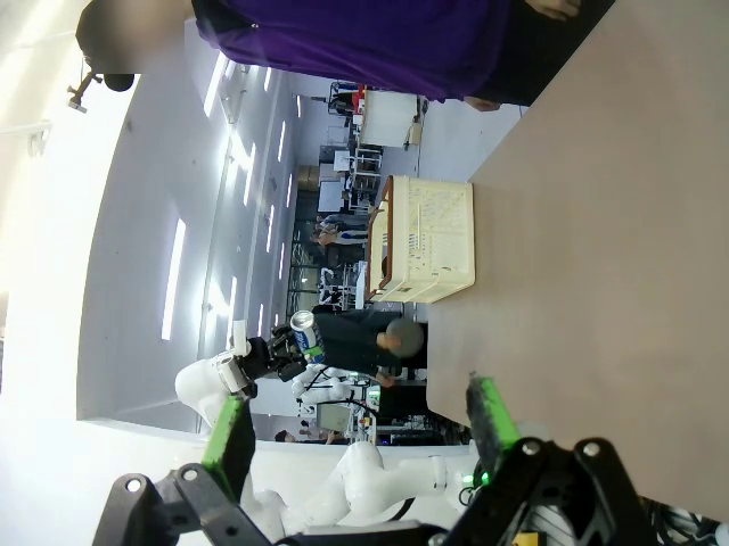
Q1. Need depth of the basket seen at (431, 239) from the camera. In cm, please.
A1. 91.7

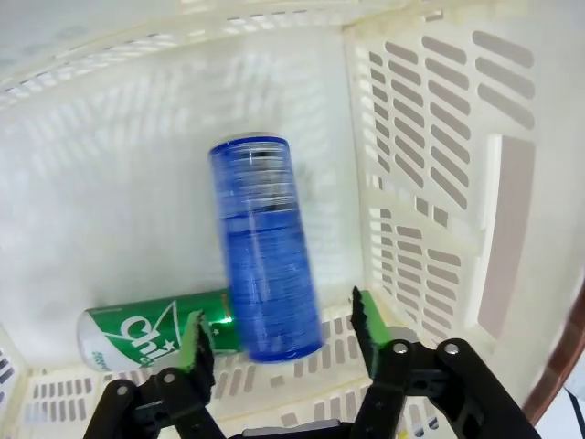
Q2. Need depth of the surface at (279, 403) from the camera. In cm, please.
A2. 21.0

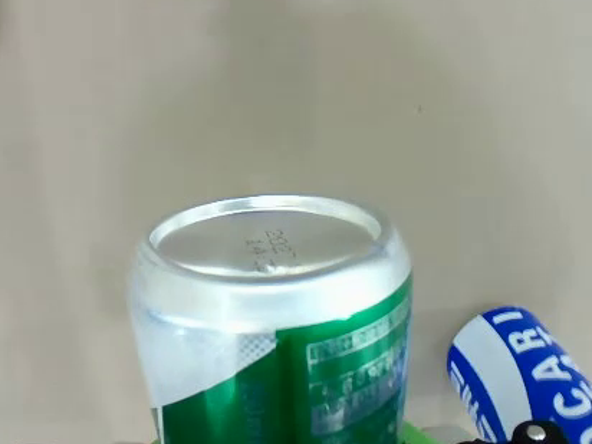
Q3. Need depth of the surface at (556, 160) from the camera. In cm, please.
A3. 21.2

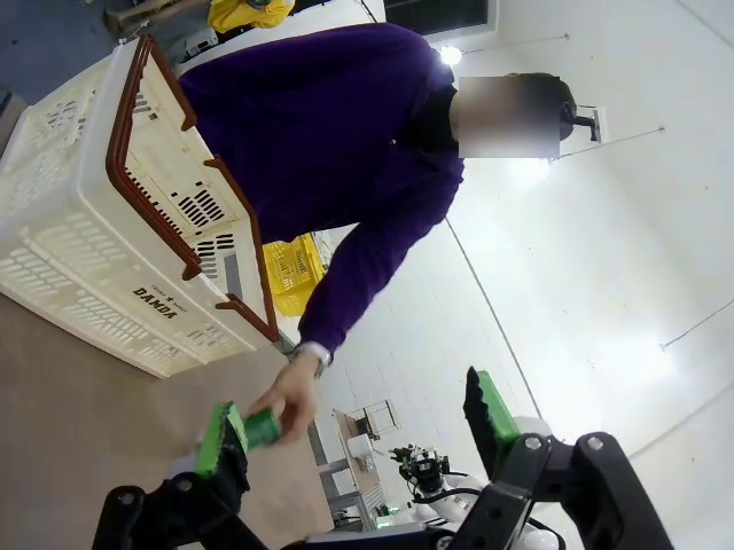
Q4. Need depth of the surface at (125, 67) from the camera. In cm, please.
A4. 32.6

